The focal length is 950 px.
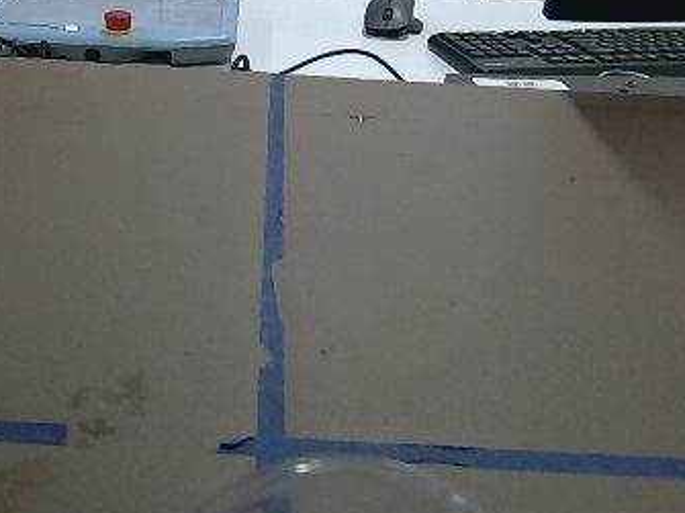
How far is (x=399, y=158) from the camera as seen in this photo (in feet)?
1.866

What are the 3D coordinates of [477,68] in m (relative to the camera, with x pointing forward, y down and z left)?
(1.022, -0.203, -0.145)

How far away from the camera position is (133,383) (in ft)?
1.173

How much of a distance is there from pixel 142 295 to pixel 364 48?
74.5cm

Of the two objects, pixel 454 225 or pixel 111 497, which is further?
pixel 454 225

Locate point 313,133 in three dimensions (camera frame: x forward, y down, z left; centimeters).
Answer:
(58.8, -7.7, 1.8)

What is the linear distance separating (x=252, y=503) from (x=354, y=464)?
1.54 inches

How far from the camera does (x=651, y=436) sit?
0.367 m

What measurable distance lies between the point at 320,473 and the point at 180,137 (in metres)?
0.302

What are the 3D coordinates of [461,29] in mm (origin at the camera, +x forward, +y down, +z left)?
(1200, -288, -150)

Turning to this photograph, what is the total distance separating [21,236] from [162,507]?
0.191 metres

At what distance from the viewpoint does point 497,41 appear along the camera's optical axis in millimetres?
1102

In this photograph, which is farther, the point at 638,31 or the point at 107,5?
the point at 638,31

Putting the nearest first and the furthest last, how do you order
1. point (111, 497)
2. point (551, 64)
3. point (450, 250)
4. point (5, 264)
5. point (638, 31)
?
point (111, 497), point (5, 264), point (450, 250), point (551, 64), point (638, 31)

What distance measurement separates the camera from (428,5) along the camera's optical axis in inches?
50.88

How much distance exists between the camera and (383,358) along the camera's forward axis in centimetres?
39.0

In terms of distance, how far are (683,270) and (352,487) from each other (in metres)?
0.245

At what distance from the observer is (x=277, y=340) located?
393mm

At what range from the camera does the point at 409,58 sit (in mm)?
1078

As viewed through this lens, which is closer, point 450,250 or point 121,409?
point 121,409

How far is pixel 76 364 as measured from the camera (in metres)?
0.363

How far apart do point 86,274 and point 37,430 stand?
10.5 centimetres

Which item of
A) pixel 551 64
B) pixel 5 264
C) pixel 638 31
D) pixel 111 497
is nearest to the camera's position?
pixel 111 497
